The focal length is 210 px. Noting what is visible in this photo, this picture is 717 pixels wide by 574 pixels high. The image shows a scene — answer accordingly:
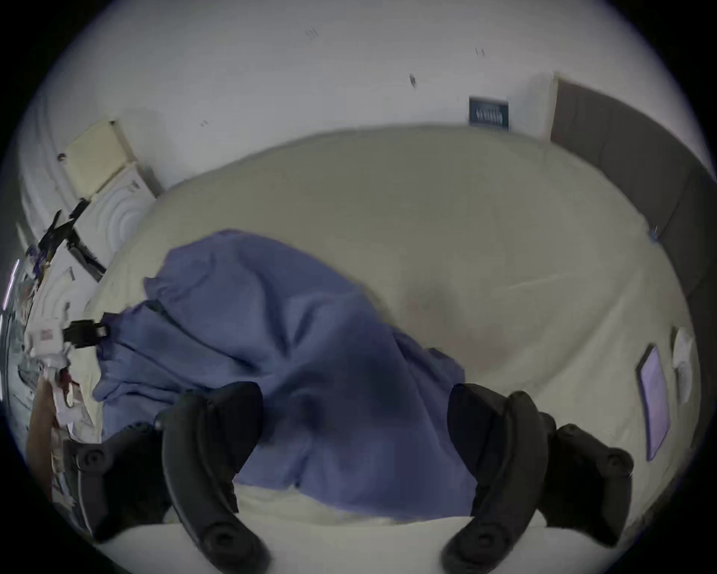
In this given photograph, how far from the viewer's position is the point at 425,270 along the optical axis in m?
0.213

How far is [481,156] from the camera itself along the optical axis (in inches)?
13.85

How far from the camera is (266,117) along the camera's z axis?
666 millimetres

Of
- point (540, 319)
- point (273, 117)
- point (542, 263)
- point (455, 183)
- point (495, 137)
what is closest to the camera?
point (540, 319)

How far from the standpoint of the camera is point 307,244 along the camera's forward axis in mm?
268

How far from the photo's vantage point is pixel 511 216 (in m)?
0.235

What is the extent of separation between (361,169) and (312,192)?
0.111 meters

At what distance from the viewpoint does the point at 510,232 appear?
0.723 feet

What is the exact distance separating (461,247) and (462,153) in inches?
12.06

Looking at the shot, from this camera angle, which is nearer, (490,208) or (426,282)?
(426,282)

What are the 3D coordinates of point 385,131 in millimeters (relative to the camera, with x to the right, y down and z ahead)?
(85, -483, 540)

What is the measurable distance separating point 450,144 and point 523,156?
0.612ft

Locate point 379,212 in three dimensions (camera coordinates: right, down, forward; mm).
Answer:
(28, -104, 281)

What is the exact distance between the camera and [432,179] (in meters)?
0.315

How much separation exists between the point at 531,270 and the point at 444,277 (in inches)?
4.20

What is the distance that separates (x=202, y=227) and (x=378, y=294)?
1.426 feet

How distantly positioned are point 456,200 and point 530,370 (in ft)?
0.789

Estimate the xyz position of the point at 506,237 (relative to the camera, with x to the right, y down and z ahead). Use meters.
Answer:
(0.182, -0.061, 0.216)

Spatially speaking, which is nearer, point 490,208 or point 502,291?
point 502,291

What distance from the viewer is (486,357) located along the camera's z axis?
15.2 centimetres

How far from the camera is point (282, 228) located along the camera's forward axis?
0.302 m

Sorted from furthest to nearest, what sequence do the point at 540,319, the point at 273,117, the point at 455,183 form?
the point at 273,117
the point at 455,183
the point at 540,319
